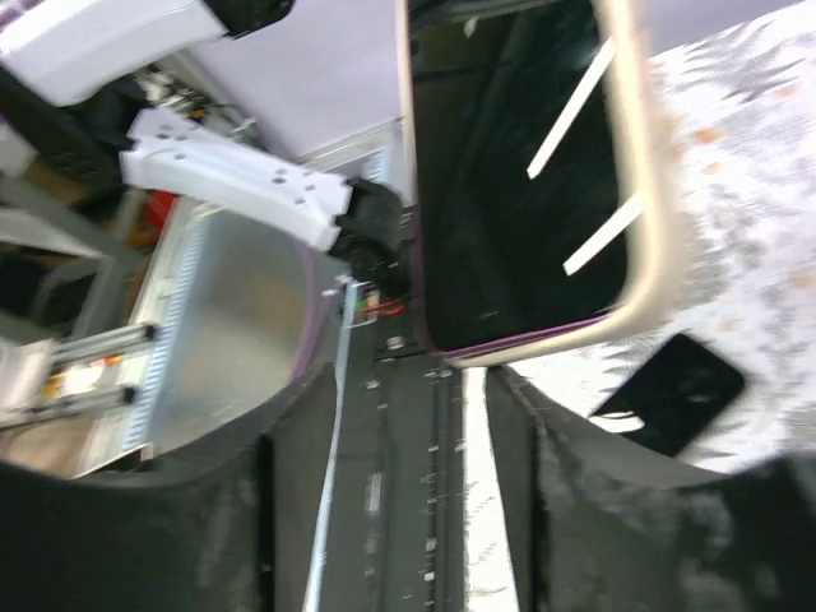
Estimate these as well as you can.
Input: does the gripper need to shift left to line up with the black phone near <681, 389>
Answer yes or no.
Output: no
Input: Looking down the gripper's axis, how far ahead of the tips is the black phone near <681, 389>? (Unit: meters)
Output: The remaining forward travel before the fingers are even with the black phone near <681, 389> is 0.133 meters.
